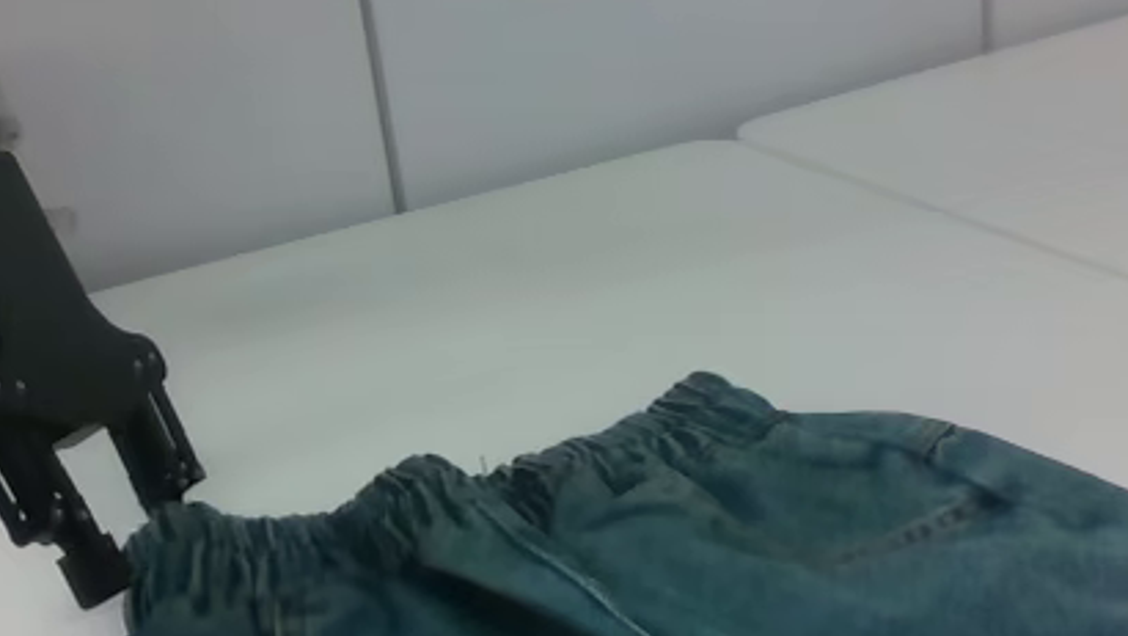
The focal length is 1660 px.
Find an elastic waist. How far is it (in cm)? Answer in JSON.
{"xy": [204, 557], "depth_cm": 57.3}
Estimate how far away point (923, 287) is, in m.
0.722
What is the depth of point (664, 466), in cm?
58.5
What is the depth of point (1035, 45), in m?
1.044
